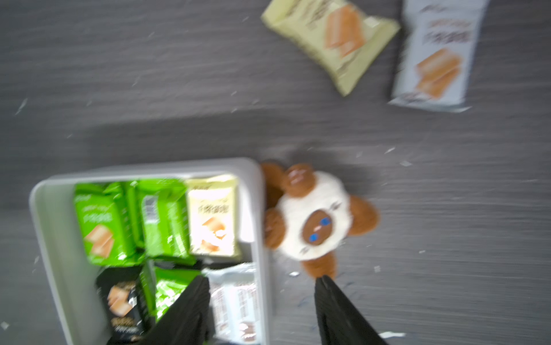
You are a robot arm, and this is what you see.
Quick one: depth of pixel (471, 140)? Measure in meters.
Roughly 0.16 m.
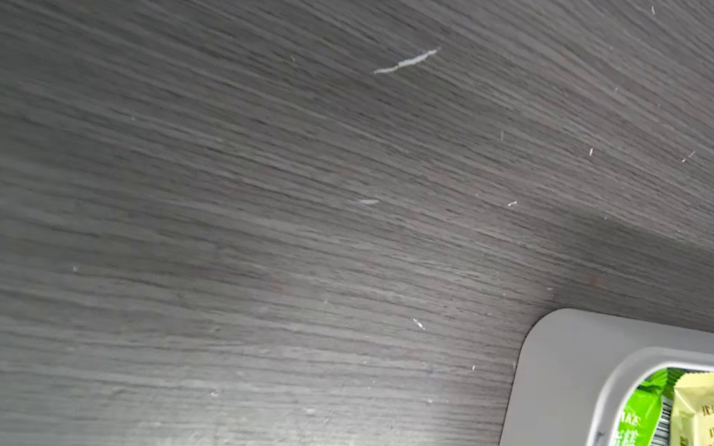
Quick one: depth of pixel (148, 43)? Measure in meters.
Roughly 0.15 m.
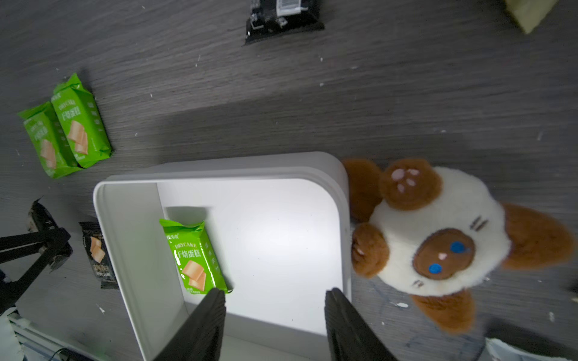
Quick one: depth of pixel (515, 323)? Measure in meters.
Roughly 0.13 m.
